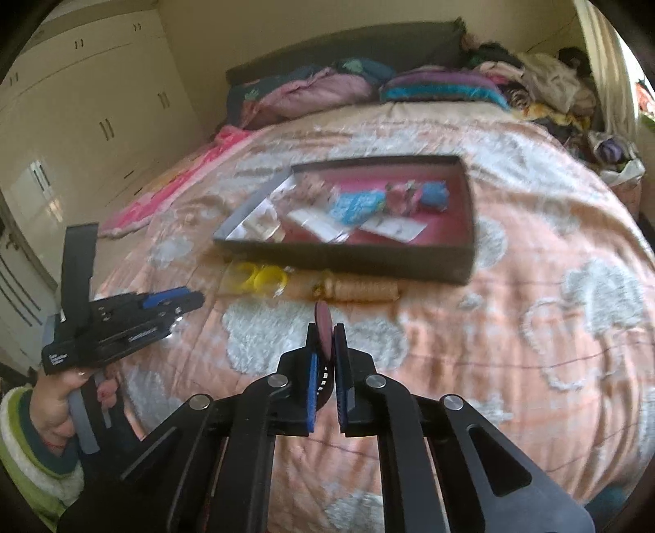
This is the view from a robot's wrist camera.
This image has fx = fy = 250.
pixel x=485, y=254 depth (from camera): 21.3cm
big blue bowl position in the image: big blue bowl not visible
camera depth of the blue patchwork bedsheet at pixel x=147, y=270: no blue patchwork bedsheet visible
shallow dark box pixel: x=348, y=262
